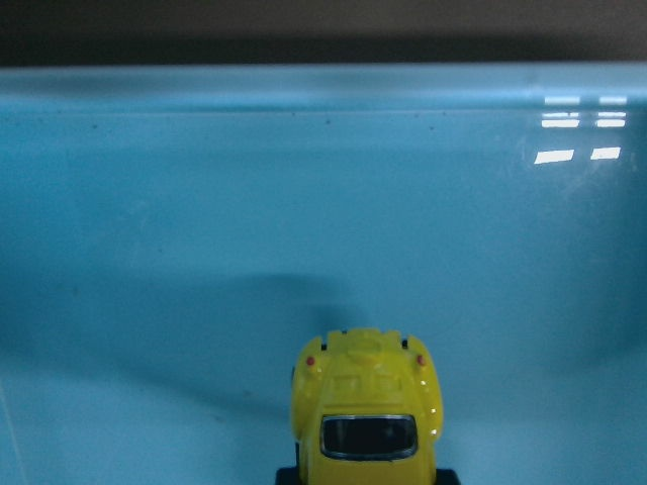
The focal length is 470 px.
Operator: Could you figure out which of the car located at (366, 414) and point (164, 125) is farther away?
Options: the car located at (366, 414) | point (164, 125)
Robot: point (164, 125)
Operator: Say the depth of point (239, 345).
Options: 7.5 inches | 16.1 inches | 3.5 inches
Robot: 7.5 inches
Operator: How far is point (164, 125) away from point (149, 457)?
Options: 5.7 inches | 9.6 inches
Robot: 5.7 inches
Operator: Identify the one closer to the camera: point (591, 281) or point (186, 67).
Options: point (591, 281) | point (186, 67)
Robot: point (186, 67)
